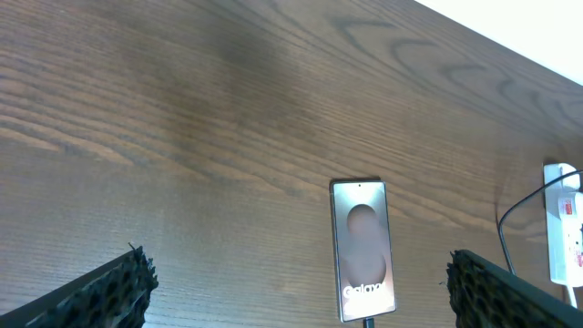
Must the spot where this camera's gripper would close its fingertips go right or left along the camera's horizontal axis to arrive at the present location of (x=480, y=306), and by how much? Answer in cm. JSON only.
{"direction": "right", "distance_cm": 5.0}

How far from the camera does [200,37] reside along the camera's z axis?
33.4 cm

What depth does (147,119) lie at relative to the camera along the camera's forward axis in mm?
300

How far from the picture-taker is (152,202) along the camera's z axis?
0.29 metres

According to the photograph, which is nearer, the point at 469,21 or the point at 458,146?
the point at 458,146

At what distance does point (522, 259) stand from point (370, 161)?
32.4cm

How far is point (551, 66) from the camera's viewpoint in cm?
60.1

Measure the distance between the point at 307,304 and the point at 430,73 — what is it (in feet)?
1.27

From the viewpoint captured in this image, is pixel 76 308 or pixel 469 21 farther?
pixel 469 21

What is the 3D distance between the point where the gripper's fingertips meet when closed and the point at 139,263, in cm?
4.5

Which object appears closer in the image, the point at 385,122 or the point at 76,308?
the point at 76,308

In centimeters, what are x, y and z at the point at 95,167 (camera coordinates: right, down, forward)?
(-18.7, 0.3, 27.6)

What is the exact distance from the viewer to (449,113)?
46.7cm

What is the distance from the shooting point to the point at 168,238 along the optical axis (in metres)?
0.29

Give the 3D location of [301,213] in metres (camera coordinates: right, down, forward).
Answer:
(0.008, 0.057, 0.345)

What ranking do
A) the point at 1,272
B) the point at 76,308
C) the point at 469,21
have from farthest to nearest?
the point at 469,21, the point at 1,272, the point at 76,308

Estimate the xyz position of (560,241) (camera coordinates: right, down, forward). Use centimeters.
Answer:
(44.5, 12.9, 48.9)

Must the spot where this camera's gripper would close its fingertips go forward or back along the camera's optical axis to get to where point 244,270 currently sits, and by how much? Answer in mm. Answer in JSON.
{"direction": "forward", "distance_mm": 216}

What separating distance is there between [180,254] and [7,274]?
13.3cm

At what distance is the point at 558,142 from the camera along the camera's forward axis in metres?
0.57

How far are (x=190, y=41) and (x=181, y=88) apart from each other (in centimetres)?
5.8

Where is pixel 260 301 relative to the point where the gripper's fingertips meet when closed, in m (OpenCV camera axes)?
(-0.034, 0.111, 0.217)

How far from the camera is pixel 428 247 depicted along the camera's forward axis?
0.41 metres

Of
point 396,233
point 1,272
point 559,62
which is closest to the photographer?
point 1,272

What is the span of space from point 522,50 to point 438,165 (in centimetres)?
34.1

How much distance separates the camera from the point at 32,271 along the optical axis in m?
0.25

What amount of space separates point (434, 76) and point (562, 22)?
0.25 m
